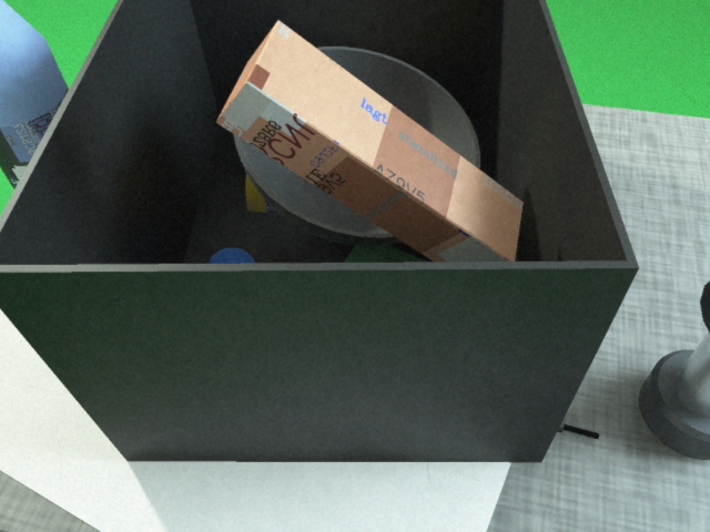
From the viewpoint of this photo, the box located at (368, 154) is 311 mm away.
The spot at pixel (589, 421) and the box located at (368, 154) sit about 282 mm from each other.
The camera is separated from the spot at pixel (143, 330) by 316 mm.
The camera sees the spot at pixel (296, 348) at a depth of 326 mm.
